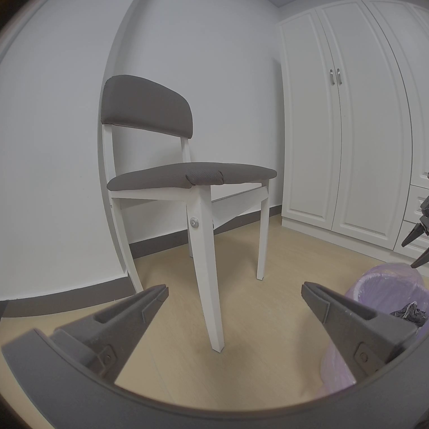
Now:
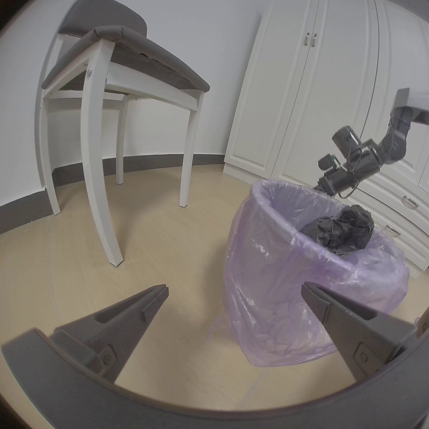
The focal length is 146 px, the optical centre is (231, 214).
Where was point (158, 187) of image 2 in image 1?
[230, 258]
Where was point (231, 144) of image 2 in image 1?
[286, 198]
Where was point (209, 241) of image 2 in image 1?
[294, 316]
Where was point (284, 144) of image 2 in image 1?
[340, 193]
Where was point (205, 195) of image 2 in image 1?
[275, 260]
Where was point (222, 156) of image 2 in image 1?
[277, 208]
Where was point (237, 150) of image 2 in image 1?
[294, 204]
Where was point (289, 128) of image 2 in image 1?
[342, 175]
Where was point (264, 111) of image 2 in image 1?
[314, 162]
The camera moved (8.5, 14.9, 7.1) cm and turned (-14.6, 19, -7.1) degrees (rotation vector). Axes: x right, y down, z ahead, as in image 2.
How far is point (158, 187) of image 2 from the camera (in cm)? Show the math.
In image 1: (230, 258)
Lens distortion: too large to triangulate
Depth by eye ≈ 65.2 cm
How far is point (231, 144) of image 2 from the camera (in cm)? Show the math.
In image 1: (286, 198)
Lens distortion: too large to triangulate
Depth by eye ≈ 99.0 cm
